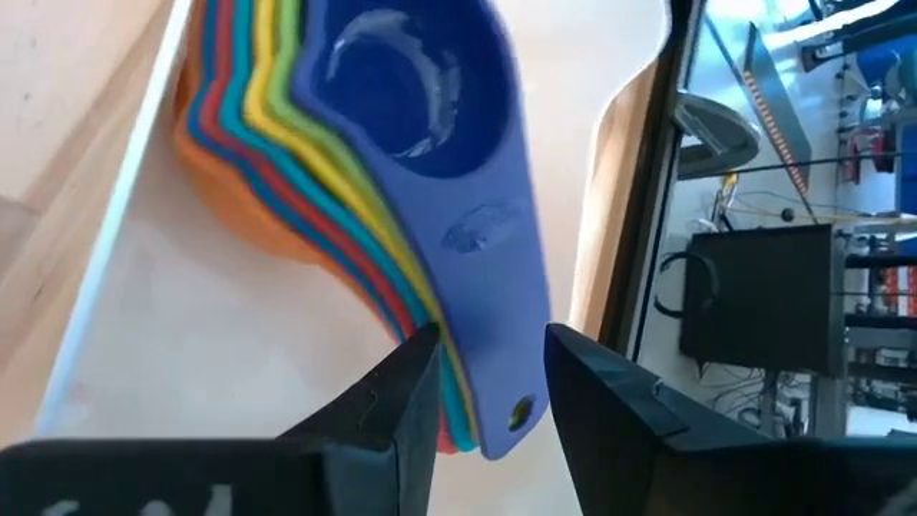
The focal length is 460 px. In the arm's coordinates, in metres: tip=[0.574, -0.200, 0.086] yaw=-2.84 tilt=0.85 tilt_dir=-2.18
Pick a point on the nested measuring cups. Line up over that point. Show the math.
Nested measuring cups: at (387, 131)
Spot straight below the gripper: (491, 340)
Error right in the image: about -0.024 m
Error up in the image: about 0.049 m
Image right, in the arm's axes = (cos(yaw), sin(yaw)) = (cos(-2.84), sin(-2.84)) = (-0.955, -0.297)
Image up, in the arm's axes = (-sin(yaw), cos(yaw)) = (0.297, -0.955)
Move = error right * image right + error up * image up = -0.024 * (-0.955, -0.297) + 0.049 * (0.297, -0.955) = (0.037, -0.040) m
Goal = tip + move = (0.574, -0.200) + (0.037, -0.040) = (0.611, -0.240) m
Length of the move = sqrt(0.037^2 + (-0.040)^2) = 0.054 m
Lined up before moving (within 0.02 m)? 0.054 >= 0.02, so no
